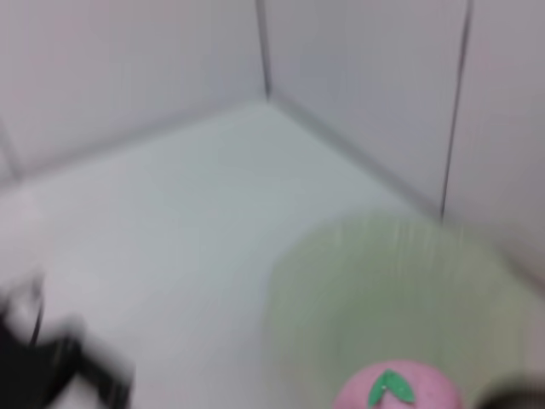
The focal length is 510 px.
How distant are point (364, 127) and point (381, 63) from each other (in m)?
0.098

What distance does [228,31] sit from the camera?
2.599 ft

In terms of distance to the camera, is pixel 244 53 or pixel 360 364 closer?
pixel 360 364

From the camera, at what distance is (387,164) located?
0.656 m

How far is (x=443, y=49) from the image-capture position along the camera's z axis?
0.506 meters

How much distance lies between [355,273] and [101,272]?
0.273m

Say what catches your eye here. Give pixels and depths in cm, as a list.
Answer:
- fruit plate [383, 273]: 50.6 cm
- peach [392, 391]: 35.8 cm

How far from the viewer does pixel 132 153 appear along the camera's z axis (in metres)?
0.741

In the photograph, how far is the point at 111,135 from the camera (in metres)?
0.784

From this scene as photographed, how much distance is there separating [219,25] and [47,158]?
0.318 m

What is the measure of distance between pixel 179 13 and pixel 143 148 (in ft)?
0.655

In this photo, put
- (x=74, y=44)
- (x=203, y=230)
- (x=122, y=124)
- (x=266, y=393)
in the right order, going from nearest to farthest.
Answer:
(x=266, y=393)
(x=203, y=230)
(x=74, y=44)
(x=122, y=124)

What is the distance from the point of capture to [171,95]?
800 mm

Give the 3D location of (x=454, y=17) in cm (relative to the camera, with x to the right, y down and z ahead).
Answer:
(16.2, -17.4, 47.9)

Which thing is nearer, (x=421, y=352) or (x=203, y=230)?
(x=421, y=352)

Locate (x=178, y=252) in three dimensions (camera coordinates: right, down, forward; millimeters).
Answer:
(-111, 52, 574)

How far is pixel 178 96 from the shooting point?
0.808 m

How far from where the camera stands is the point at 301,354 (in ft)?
1.499
